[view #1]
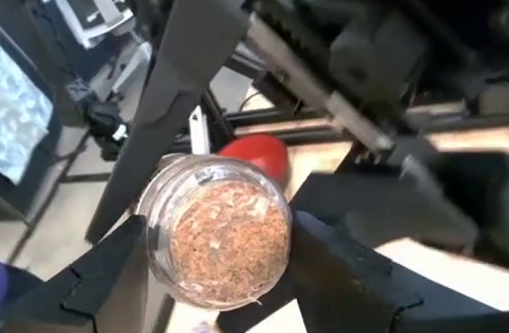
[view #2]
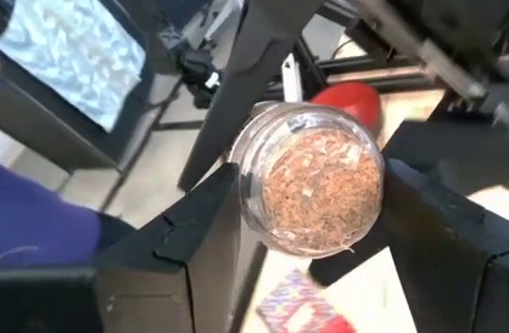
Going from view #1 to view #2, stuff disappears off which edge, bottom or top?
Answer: top
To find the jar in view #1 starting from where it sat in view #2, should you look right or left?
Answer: left
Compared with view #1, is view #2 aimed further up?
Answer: no
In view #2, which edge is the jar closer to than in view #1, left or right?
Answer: right
